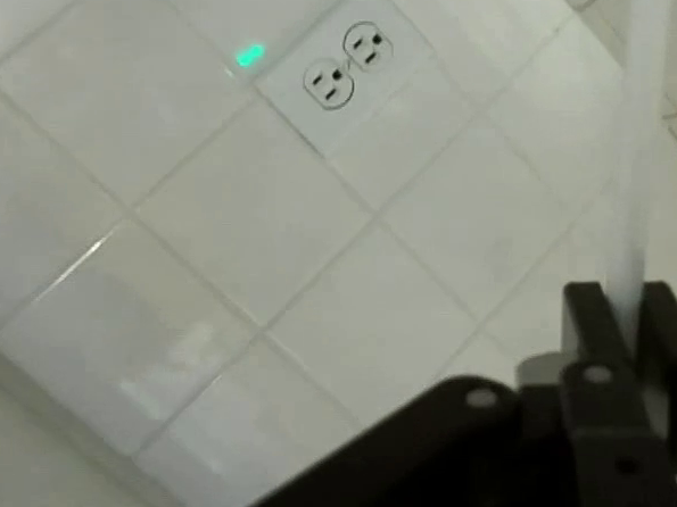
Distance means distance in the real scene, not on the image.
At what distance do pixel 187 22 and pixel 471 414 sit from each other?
1.576 ft

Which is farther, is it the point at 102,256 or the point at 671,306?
the point at 102,256

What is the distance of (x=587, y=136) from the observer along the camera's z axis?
620 millimetres

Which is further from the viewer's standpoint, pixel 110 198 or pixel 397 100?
pixel 397 100

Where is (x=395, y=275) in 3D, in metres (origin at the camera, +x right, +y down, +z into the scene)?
(0.041, 0.016, 0.586)

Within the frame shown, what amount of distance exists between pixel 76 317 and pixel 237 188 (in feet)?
0.408

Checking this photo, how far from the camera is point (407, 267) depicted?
588 mm

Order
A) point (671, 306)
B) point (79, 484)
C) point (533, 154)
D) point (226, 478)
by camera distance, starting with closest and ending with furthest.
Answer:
1. point (671, 306)
2. point (79, 484)
3. point (226, 478)
4. point (533, 154)

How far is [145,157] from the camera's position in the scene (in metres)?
0.546

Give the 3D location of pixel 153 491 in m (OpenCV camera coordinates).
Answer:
(-0.113, 0.149, 0.553)

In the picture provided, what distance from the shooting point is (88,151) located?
540 millimetres

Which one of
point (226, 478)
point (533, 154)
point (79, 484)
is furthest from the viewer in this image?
point (533, 154)

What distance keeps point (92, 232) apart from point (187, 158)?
7.2 centimetres

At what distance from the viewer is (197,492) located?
56.2 centimetres

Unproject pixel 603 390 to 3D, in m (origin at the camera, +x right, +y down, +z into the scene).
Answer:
(0.039, 0.020, 0.118)

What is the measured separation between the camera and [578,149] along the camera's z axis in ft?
2.028

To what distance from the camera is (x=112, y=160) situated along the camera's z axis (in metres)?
0.543

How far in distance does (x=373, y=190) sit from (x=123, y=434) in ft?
0.731

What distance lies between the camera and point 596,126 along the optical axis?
622 mm

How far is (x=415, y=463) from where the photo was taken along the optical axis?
10.5 cm

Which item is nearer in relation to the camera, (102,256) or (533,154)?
(102,256)

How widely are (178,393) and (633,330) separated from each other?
0.444 metres

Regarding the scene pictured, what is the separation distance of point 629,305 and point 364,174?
0.434 metres
